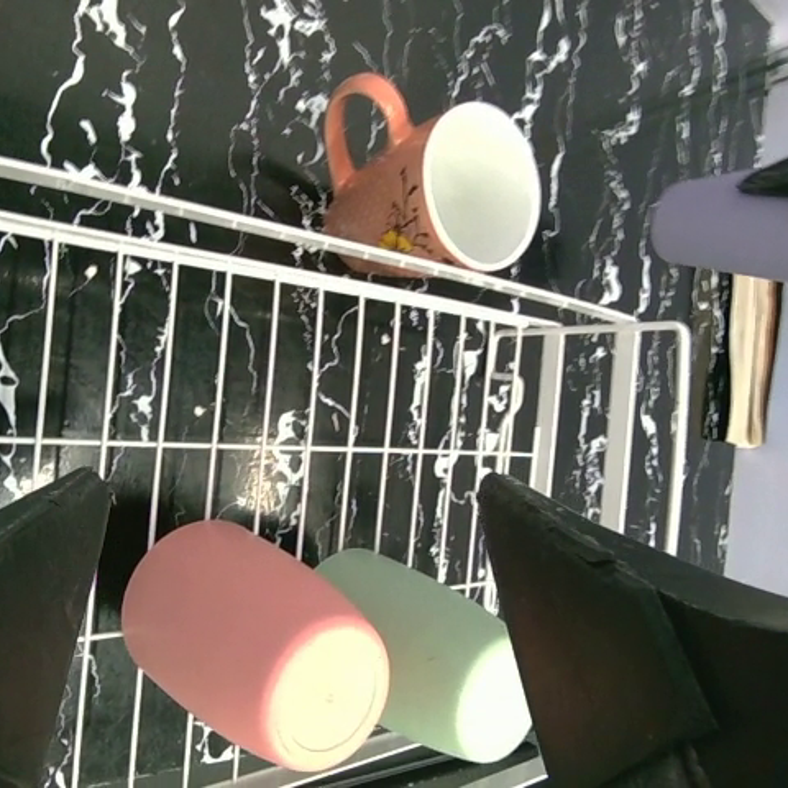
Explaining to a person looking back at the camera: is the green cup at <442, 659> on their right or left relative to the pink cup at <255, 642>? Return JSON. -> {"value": "left"}
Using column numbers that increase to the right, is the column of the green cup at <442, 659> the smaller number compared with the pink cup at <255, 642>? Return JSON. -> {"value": "no"}
